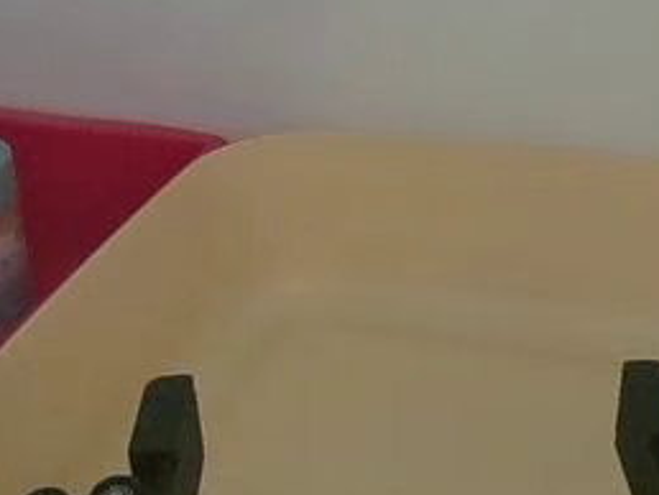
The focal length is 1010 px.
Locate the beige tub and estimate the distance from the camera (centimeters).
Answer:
[412, 445], 37.6 centimeters

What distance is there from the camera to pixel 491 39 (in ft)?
1.336

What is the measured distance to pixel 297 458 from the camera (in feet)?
1.220

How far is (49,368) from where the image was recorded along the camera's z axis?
31.8cm

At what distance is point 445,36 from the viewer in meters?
0.412

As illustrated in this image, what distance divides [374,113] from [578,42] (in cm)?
9.4

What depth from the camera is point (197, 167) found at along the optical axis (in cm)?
40.5

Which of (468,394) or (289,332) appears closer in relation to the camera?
(468,394)

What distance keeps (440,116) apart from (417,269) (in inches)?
2.65

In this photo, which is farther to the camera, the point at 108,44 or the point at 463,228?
the point at 108,44

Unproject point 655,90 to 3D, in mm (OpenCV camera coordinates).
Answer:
(130, -63, 395)

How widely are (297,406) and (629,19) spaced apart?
0.199 metres

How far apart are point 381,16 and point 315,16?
0.029 m

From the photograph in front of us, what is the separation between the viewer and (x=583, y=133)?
1.356 ft

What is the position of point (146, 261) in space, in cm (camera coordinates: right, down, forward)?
(-6.6, 0.5, 37.1)

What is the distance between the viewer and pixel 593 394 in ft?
1.289

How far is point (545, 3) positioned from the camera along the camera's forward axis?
394 millimetres
